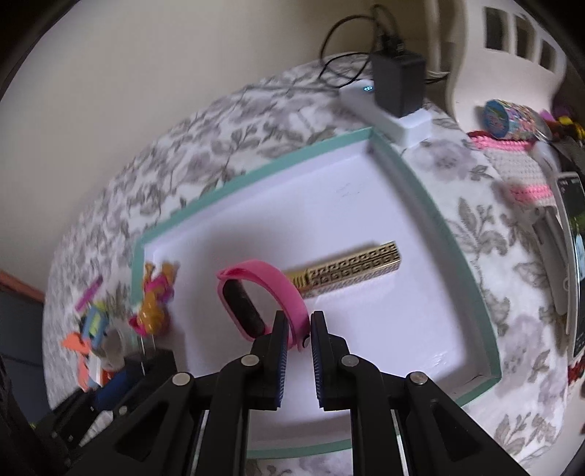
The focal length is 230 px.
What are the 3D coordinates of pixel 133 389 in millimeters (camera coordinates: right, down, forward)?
(-105, 84, 97)

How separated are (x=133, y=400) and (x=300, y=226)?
0.189 m

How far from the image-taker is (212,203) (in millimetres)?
216

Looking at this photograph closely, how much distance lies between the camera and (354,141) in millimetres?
189

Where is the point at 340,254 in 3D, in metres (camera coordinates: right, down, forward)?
(0.034, -0.003, 0.175)

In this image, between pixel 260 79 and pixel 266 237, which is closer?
pixel 266 237

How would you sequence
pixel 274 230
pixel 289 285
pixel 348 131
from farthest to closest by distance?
pixel 348 131 → pixel 274 230 → pixel 289 285

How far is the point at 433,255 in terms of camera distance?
5.93 inches

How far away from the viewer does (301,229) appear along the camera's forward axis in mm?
193

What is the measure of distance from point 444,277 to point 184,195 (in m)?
0.306

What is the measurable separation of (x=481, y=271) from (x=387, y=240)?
87 mm

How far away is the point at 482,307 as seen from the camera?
106mm

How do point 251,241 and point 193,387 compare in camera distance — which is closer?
point 193,387

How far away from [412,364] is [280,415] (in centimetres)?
10.7

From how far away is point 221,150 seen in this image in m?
0.277

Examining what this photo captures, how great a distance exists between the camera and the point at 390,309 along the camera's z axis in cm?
15.0

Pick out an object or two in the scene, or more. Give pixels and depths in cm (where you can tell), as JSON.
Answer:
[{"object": "round tin", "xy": [510, 117]}, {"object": "white power strip", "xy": [387, 115], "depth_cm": 18.3}]

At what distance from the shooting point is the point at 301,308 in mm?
118
